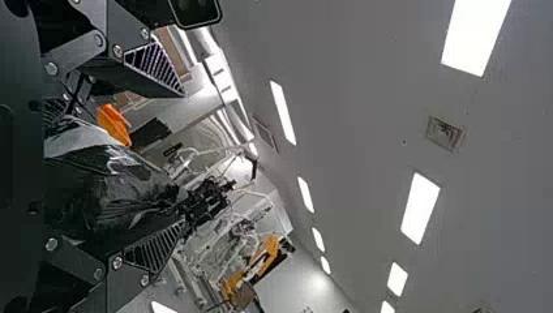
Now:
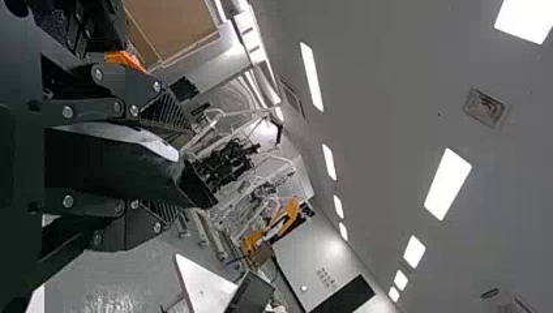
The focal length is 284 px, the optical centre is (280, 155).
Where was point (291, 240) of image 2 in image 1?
[273, 279]
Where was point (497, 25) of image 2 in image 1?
[443, 61]
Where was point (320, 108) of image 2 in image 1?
[292, 142]
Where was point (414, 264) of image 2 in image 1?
[398, 292]
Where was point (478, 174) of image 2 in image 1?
[448, 194]
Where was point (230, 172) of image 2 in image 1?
[206, 212]
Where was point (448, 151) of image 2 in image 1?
[416, 175]
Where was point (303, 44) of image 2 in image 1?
[273, 83]
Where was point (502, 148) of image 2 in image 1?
[464, 169]
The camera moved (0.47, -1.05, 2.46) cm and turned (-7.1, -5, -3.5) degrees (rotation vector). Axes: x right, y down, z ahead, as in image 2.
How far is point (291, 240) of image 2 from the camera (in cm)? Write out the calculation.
Match in image 1: (273, 279)
Lens distortion: small
Corrected for the turn = (273, 279) rotated by (7.1, 5, 3.5) degrees = (291, 239)
Disparity in y = 239 - 240 = -1 px, too small to triangulate
Depth ≈ 867.6 cm
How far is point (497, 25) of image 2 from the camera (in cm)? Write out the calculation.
Match in image 1: (443, 61)
Lens distortion: small
Corrected for the turn = (443, 61) rotated by (7.1, 5, 3.5) degrees = (495, 25)
Disparity in x = 495 - 497 = -2 px, too small to triangulate
Depth ≈ 159.2 cm
